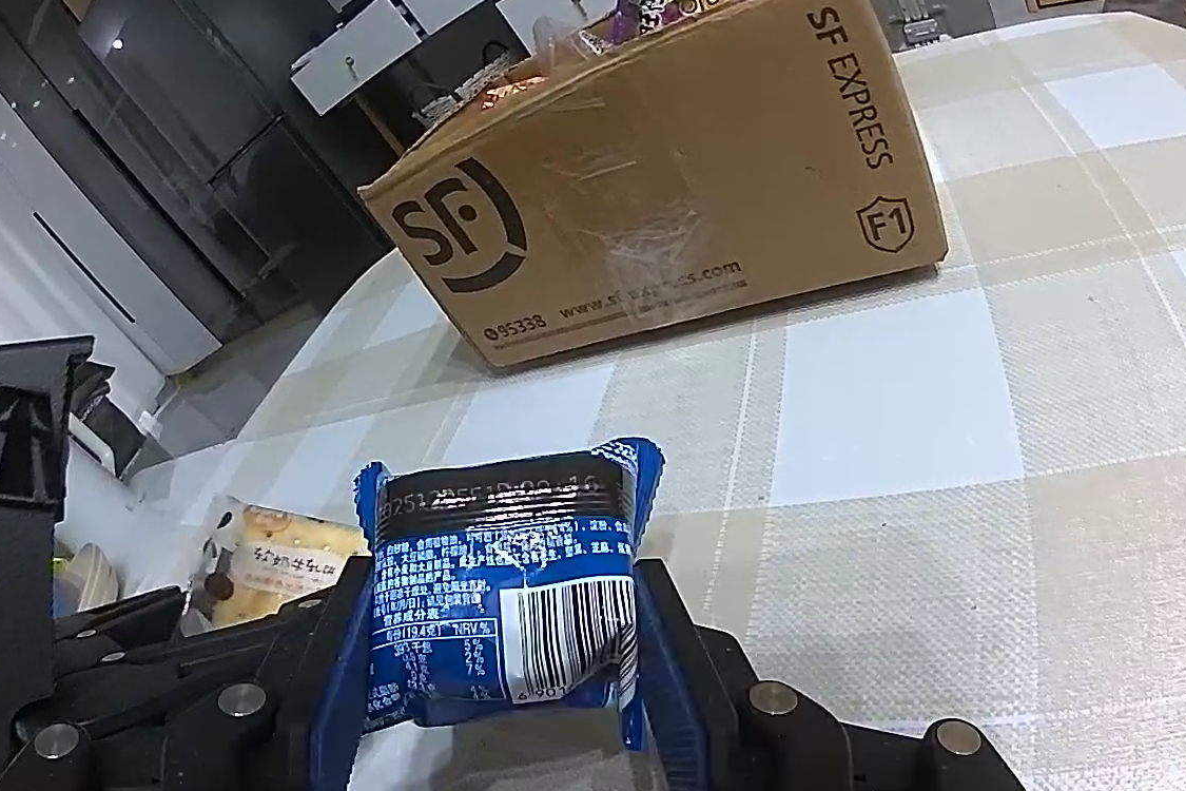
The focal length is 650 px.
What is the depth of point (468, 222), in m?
0.26
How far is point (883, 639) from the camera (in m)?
0.13
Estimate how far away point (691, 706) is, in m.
0.07
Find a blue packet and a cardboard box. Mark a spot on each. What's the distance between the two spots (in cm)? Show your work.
Blue packet: at (501, 589), depth ≈ 10.1 cm
Cardboard box: at (740, 155), depth ≈ 19.4 cm
Gap across the image ≈ 14.0 cm
Depth gap = 19.4 - 10.1 = 9.3 cm
Distance = sqrt(gap across the image^2 + depth gap^2) = sqrt(14.0^2 + 9.3^2) = 16.8 cm
